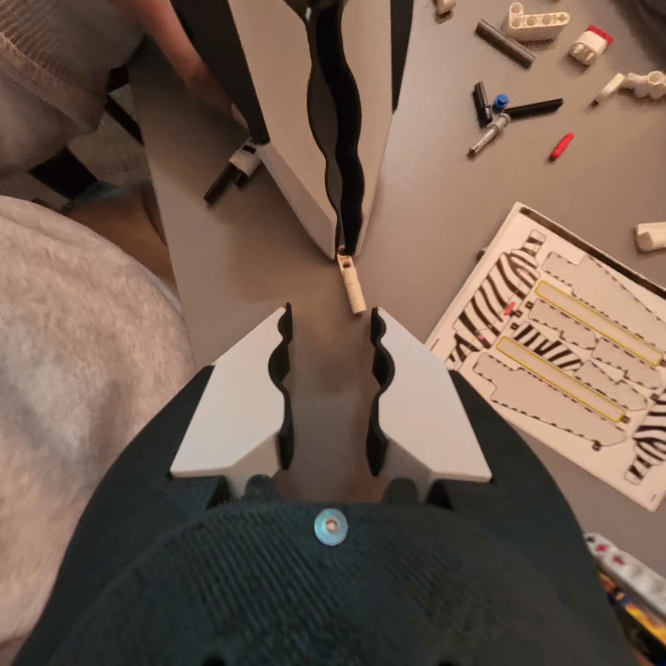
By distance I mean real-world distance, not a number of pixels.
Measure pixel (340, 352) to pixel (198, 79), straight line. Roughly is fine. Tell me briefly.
It's about 14 cm.
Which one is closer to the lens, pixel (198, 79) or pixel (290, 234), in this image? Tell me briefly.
I'd say pixel (198, 79).
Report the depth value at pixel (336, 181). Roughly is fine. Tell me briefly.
Depth: 17 cm.
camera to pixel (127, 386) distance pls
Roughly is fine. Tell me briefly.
Pixel (127, 386) sits about 18 cm away.
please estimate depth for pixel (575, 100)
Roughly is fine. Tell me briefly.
Approximately 16 cm.
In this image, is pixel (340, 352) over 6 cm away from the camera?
Yes
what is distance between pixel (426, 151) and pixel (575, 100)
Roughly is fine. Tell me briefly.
roughly 9 cm
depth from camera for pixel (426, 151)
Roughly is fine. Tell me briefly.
Its depth is about 16 cm.
